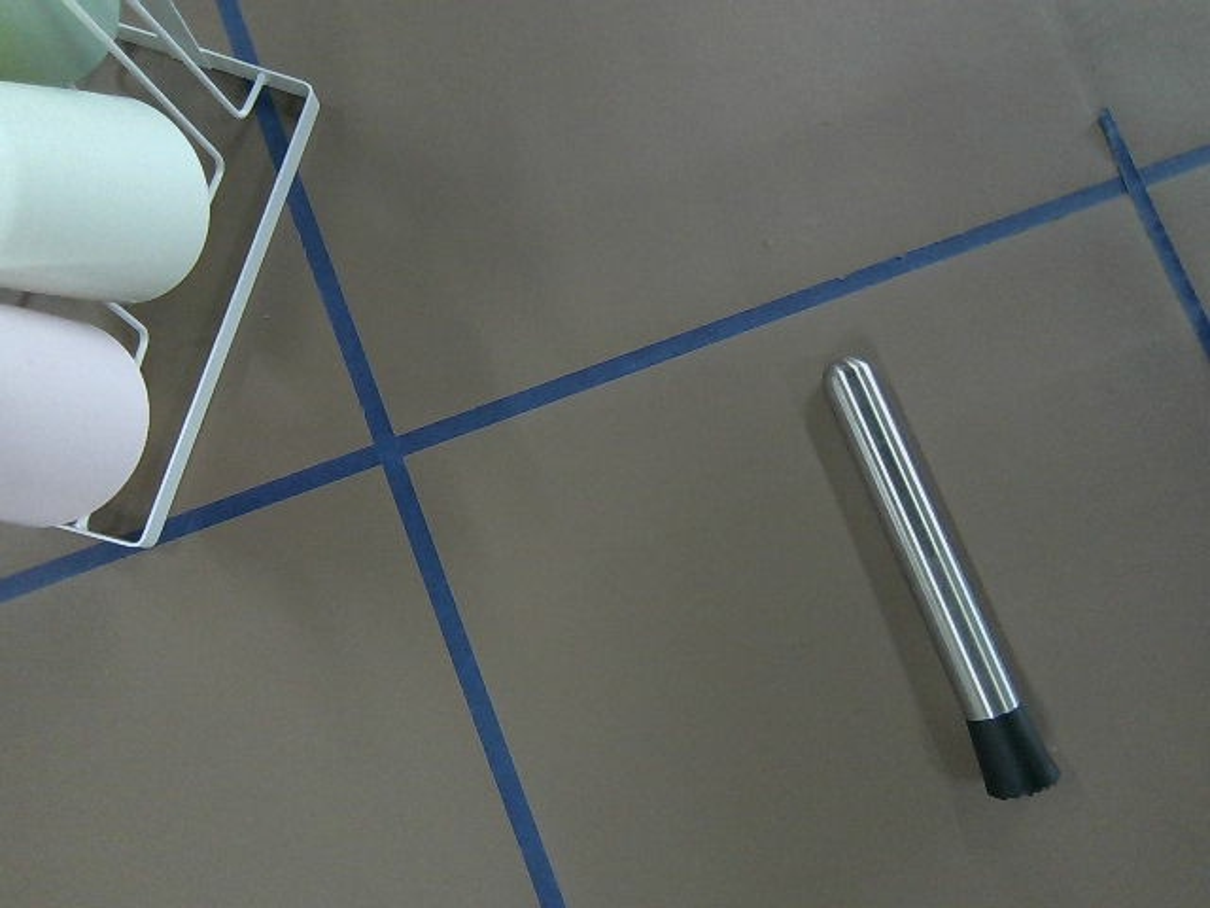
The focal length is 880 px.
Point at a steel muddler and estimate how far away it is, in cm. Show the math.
Pixel: (938, 577)
Endpoints: (852, 357), (1029, 795)
Apparent size = sqrt((1029 - 852)^2 + (795 - 357)^2) = 472 px
Physical size: about 21.4 cm
Depth = focal length * physical size / apparent size = 880 * 21.4 / 472 = 39.9 cm
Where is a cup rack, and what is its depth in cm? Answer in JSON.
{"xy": [231, 326], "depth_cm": 40.6}
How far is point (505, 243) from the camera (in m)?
0.42
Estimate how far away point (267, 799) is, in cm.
38.2
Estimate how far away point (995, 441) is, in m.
0.43
